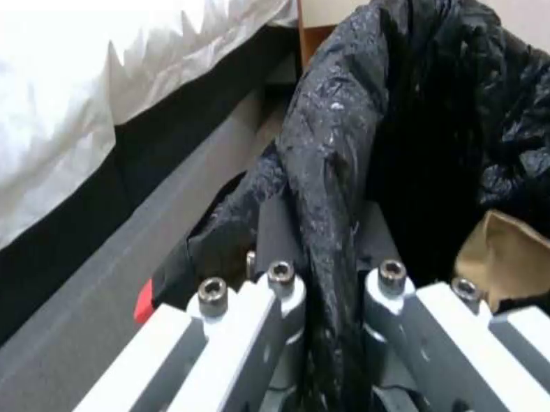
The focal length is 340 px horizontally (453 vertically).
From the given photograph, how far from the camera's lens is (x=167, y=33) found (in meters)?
0.562

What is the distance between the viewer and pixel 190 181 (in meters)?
0.685

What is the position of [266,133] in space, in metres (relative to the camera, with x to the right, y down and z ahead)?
(-0.028, -0.201, 1.252)

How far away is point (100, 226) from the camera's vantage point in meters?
0.526

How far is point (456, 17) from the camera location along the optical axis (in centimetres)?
16.1

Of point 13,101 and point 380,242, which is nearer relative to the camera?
point 380,242

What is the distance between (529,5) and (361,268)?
133.5cm

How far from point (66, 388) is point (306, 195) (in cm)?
47.7

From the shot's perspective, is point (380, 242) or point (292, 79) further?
point (292, 79)

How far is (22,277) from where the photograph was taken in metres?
0.429

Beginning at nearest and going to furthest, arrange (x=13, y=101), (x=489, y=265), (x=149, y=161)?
(x=489, y=265) → (x=13, y=101) → (x=149, y=161)

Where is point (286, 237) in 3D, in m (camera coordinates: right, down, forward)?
(0.004, 0.007, 0.107)

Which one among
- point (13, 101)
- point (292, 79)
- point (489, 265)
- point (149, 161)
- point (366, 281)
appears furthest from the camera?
point (292, 79)

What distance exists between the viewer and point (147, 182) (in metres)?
0.613

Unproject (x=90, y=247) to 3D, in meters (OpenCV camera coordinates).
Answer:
(-0.274, 0.046, 0.512)

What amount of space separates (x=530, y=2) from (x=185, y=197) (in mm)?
1164

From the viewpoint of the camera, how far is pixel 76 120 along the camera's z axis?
16.38 inches

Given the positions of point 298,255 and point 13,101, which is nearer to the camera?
point 298,255

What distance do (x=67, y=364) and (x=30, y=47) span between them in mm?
295

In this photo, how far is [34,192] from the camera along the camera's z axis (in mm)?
395

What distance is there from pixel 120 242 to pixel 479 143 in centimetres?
50.8

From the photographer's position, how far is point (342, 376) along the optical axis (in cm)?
9.3

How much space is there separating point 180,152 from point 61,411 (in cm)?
38.2
